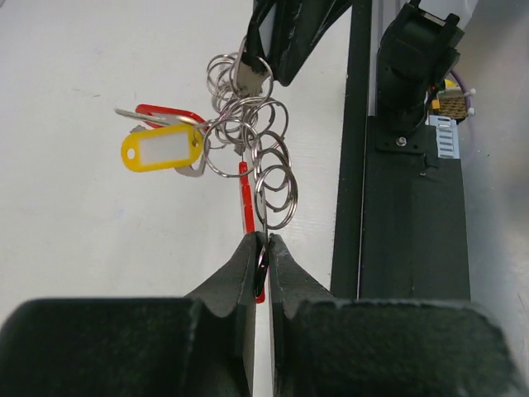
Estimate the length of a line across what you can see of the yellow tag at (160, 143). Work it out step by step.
True span ≈ 2.1 cm
Endpoints: (159, 128), (164, 168)
Span in the image = √((164 - 159)² + (168 - 128)²) = 40 px
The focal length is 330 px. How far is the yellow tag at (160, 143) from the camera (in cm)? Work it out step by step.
Distance from the camera = focal length · true span / span in the image = 330 · 2.1 / 40 = 17.3 cm
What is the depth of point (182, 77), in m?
0.54
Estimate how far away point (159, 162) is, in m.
0.18
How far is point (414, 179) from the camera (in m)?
0.44
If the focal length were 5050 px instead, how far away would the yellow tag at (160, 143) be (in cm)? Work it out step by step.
Distance from the camera = focal length · true span / span in the image = 5050 · 2.1 / 40 = 265.1 cm
